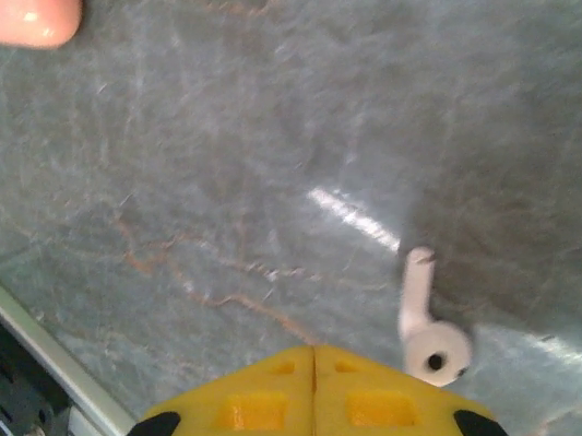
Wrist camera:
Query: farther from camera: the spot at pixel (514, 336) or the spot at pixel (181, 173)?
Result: the spot at pixel (181, 173)
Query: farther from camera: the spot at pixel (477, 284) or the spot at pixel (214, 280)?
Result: the spot at pixel (214, 280)
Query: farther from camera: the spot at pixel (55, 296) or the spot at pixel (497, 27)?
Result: the spot at pixel (55, 296)
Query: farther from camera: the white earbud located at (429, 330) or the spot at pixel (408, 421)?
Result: the white earbud located at (429, 330)
